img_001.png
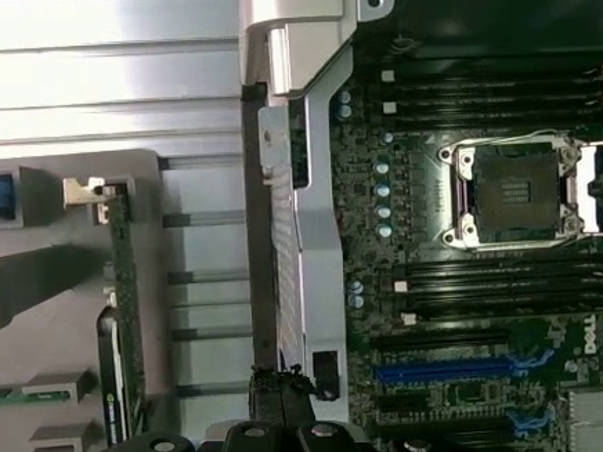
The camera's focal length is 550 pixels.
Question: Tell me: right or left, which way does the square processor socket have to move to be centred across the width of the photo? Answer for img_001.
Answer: left

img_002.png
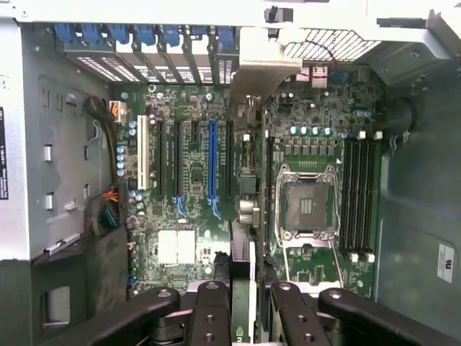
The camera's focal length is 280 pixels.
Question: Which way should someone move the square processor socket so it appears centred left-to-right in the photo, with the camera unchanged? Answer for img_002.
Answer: left

